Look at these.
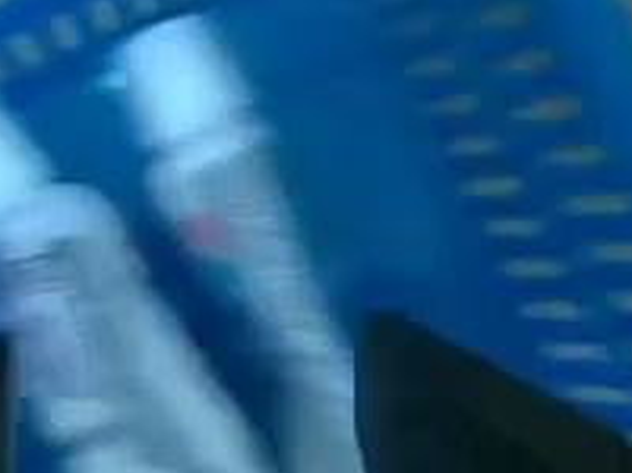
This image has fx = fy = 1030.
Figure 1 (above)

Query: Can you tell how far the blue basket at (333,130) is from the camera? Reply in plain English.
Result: I'd estimate 17.6 cm.
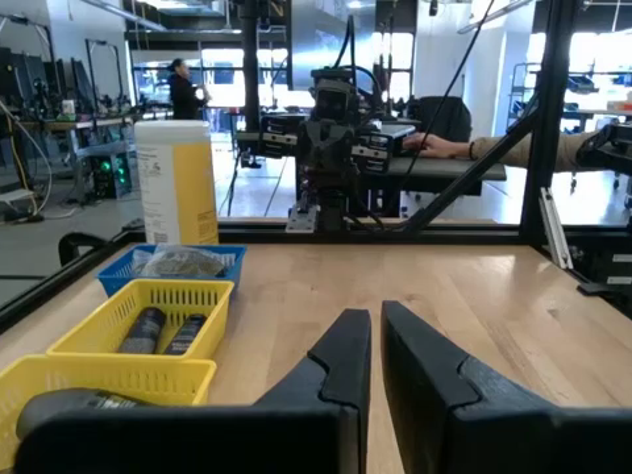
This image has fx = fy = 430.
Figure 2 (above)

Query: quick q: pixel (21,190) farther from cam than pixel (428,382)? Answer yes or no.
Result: Yes.
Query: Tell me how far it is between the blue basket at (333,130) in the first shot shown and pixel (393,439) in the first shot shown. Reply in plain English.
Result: I get 8.5 cm.
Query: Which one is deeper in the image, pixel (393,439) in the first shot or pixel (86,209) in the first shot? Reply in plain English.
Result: My answer is pixel (86,209) in the first shot.
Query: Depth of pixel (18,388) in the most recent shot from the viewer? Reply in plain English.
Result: Roughly 29.8 cm from the viewpoint.
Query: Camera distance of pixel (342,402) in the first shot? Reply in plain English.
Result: Close to 16.1 cm.
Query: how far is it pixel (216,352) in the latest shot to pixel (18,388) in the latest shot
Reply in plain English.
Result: Best guess: 16.6 cm.
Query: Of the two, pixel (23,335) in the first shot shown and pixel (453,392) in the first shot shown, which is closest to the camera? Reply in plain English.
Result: Closer: pixel (453,392) in the first shot shown
